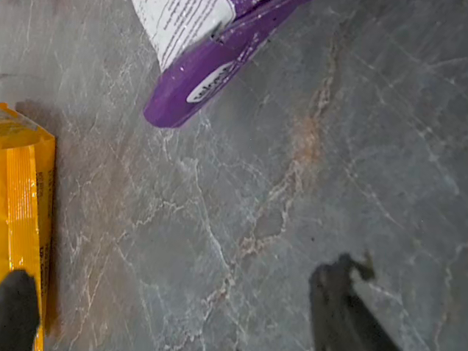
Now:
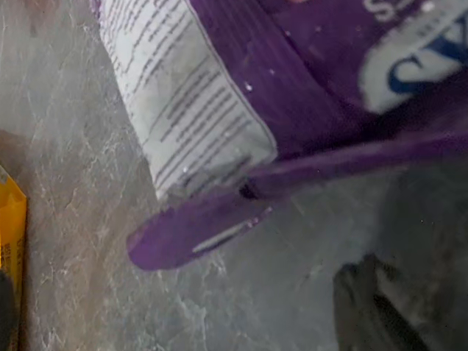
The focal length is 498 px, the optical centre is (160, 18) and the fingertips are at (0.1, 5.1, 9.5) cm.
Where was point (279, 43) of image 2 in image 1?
out of view
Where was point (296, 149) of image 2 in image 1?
[246, 9]
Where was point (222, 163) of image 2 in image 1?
[204, 33]
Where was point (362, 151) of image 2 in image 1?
out of view
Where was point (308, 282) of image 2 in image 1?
[262, 108]
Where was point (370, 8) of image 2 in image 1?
out of view
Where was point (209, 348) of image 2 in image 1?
[200, 185]
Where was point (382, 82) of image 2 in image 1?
out of view
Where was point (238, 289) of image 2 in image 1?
[218, 134]
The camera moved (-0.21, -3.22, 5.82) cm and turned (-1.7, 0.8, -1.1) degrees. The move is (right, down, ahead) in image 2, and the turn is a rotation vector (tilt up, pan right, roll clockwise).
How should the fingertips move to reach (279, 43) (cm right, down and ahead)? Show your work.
Same point in image 1: out of view, so can't triangulate
Depth ~ 8.8 cm
Right of the camera = (x - centre x) * depth / focal length = (279 - 160) * 8.8 / 498 = 2.1 cm
Down from the camera = (y - centre y) * depth / focal length = (43 - 18) * 8.8 / 498 = 0.4 cm
From the fingertips = (right, down, depth) - fingertips = (2.1, 0.4, 8.8) - (0.1, 5.1, 9.5) = (2.0, -4.7, -0.7) cm
Would closing now pinch that exact spot? no
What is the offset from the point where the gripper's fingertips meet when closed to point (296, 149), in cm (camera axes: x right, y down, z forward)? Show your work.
Same point in image 1: (246, 9)
Lens distortion: small
Corrected for the turn = (246, 9) rotated by (1.7, -0.8, 1.1) degrees = (239, -4)
Disparity in y = -4 - 149 = -153 px
Pixels from centre = -4 - 18 = -22 px
Depth = (focal length * move down - pixels from centre * move ahead) / disparity = (498 * (-3.22) - (-22) * 5.82) / (-153) = (-1603.56 - (-128.04)) / (-153) = -1475.52 / (-153) = 9.6 cm
Right of the camera = (x - centre x) * depth / focal length = (296 - 160) * 9.6 / 498 = 2.6 cm
Down from the camera = (y - centre y) * depth / focal length = (149 - 18) * 9.6 / 498 = 2.5 cm
From the fingertips = (right, down, depth) - fingertips = (2.6, 2.5, 9.6) - (0.1, 5.1, 9.5) = (2.5, -2.6, 0.1) cm
Would closing now pinch that exact spot? no
